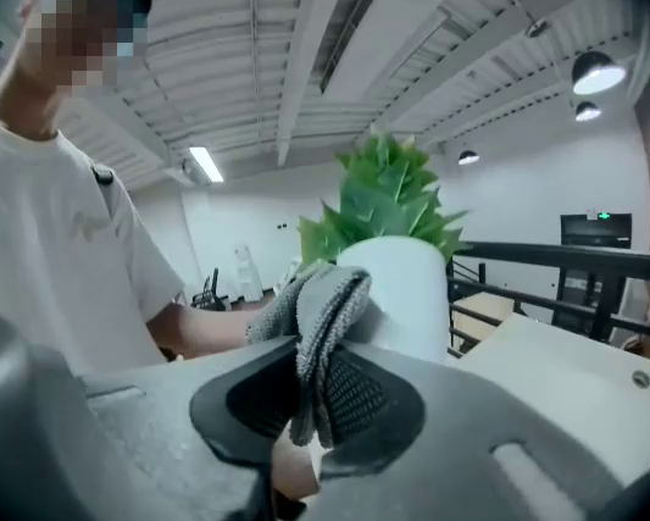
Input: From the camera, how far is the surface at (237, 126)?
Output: That's 211.7 cm.
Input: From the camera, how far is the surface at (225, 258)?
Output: That's 345.3 cm.
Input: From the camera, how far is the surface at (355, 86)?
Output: That's 148.5 cm.
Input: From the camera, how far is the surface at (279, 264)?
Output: That's 395.0 cm.
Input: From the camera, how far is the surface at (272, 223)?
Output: That's 375.2 cm.
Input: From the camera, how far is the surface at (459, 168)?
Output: That's 448.7 cm.
